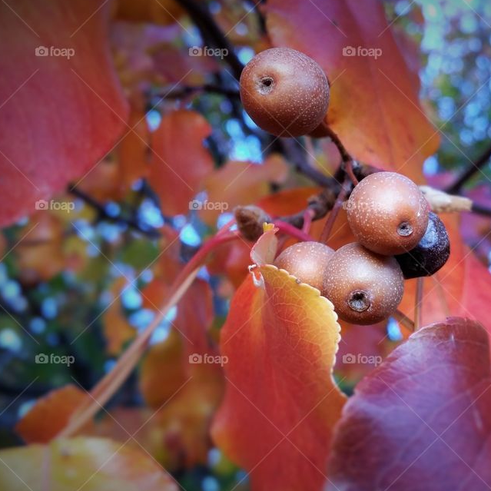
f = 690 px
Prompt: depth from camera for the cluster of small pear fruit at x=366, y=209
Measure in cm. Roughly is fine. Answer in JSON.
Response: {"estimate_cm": 9}

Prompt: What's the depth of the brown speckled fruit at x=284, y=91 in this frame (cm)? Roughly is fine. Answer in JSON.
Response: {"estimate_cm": 9}

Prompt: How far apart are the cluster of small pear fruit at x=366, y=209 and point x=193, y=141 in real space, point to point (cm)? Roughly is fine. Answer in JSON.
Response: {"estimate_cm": 9}

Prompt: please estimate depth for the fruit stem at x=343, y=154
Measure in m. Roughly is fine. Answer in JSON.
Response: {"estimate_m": 0.10}

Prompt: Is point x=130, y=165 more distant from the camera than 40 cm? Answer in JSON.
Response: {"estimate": false}

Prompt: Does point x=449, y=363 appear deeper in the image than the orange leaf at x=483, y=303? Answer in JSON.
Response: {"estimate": false}

